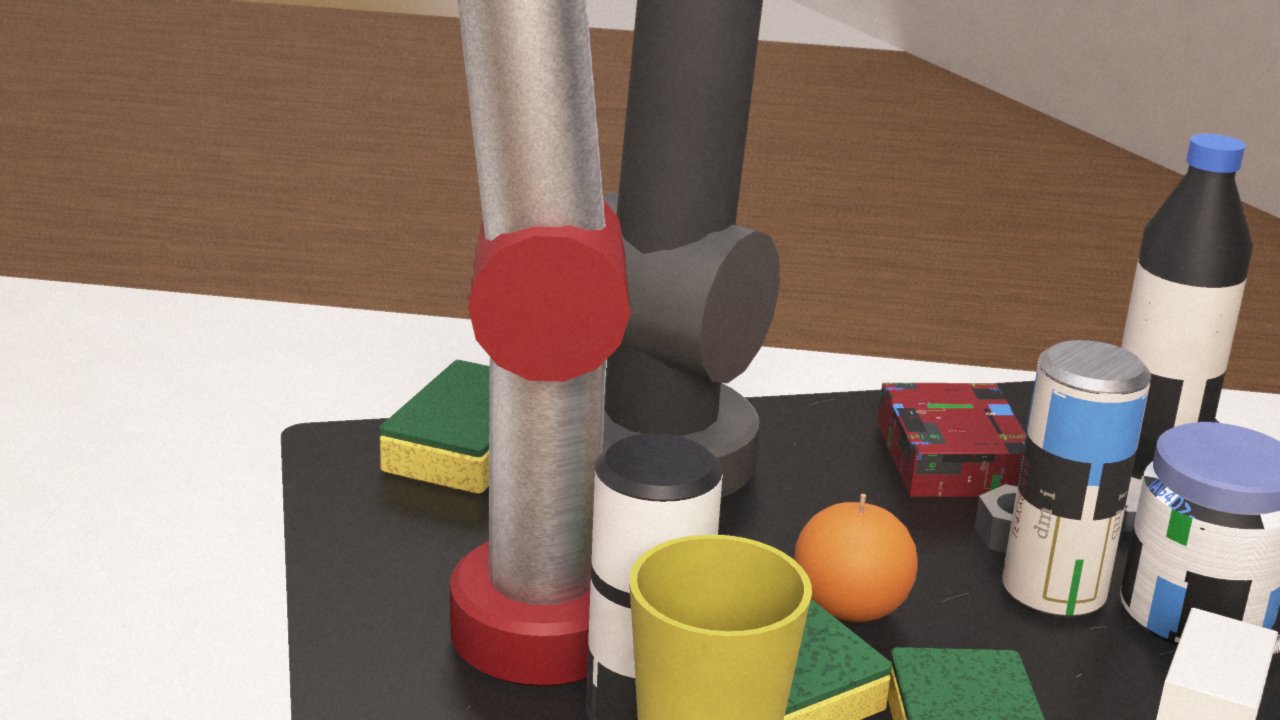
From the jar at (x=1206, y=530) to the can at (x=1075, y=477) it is 6 cm.
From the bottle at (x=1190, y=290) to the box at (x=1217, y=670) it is 29 cm.
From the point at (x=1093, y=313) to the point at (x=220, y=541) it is 281 cm.
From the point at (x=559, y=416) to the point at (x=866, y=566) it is 18 cm.
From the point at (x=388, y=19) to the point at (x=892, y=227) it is 224 cm.
